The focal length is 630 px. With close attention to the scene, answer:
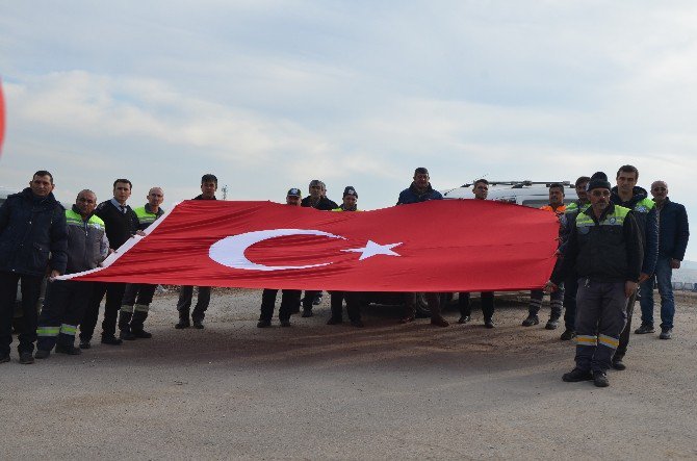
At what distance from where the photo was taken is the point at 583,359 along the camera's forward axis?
6.00 metres

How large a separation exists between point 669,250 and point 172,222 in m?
6.51

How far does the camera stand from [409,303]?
9.43 metres

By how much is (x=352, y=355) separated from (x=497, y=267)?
6.26 ft

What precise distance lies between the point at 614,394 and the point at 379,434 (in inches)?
94.2

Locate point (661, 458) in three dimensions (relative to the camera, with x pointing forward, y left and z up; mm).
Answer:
(3969, -1963, -1431)

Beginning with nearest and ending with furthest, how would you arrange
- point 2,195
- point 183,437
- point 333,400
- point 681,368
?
point 183,437 → point 333,400 → point 681,368 → point 2,195

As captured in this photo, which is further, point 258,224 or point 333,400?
point 258,224

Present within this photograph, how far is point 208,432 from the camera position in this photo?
438 centimetres

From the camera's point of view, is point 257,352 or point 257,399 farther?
point 257,352

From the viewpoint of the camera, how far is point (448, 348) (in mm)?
7574

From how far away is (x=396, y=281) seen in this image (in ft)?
22.7

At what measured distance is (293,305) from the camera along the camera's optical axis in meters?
9.63

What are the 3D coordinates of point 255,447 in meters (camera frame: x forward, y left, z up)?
(4.07, 0.60, -1.40)

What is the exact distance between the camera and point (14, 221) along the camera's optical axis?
6.46 meters

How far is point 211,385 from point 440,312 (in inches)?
182

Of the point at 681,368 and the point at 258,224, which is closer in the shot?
the point at 681,368

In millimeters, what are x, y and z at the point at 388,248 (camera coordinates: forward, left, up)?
(7617, -483, -213)

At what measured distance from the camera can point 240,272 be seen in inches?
278

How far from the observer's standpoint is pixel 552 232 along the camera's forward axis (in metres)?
7.48

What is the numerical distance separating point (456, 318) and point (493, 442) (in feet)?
19.3

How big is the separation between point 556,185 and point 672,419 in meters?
4.78

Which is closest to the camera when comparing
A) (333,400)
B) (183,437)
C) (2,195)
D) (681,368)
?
(183,437)
